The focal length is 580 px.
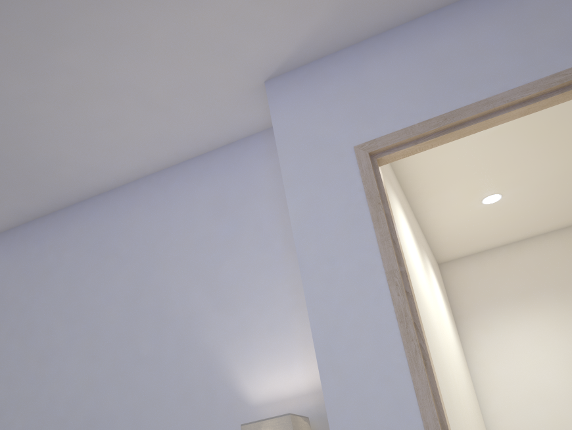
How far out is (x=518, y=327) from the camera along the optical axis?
170 inches

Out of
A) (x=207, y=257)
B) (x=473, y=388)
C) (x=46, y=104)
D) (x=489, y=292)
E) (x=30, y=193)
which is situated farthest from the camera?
(x=489, y=292)

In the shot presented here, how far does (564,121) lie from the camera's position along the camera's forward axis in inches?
122

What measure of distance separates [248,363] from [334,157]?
885mm

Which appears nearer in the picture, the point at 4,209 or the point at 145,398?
the point at 145,398

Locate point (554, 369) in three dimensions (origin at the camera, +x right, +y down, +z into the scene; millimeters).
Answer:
(1929, 1109, 4113)

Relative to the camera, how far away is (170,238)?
2707 mm

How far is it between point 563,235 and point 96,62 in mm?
3679

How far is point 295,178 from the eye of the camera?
2209mm

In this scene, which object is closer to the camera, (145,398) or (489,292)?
(145,398)

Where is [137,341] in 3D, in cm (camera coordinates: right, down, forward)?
(-66, 56, 256)

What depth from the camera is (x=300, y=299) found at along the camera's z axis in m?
2.34

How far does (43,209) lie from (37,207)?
0.11 ft

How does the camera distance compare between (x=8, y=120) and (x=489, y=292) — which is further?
(x=489, y=292)

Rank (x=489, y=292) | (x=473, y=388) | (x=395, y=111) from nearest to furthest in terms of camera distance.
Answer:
(x=395, y=111)
(x=473, y=388)
(x=489, y=292)

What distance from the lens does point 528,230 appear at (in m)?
4.38

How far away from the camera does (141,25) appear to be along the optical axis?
2.08 metres

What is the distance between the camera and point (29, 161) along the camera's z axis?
265cm

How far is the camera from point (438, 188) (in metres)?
3.54

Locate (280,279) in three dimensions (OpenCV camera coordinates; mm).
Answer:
(-23, 268, 2409)

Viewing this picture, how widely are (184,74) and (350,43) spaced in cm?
66

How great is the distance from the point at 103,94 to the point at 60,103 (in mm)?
178

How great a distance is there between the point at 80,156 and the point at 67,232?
0.49 metres
